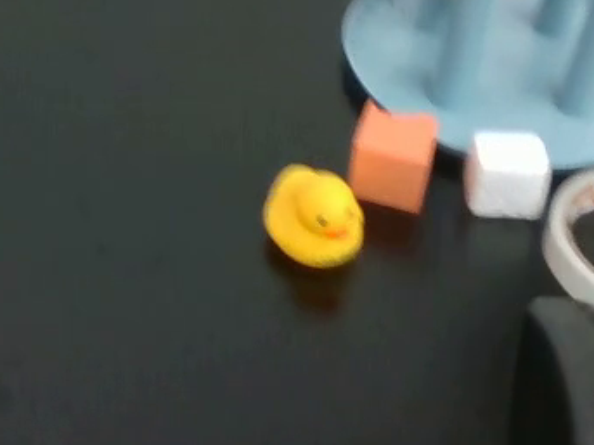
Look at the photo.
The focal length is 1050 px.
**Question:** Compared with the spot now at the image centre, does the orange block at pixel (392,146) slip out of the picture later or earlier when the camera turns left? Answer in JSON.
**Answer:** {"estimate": "earlier"}

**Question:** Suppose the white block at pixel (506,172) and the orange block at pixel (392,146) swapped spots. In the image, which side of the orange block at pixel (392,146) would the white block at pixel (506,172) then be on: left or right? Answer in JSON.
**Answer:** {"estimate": "left"}

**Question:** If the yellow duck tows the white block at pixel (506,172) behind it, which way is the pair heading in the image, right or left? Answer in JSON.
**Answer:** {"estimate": "left"}

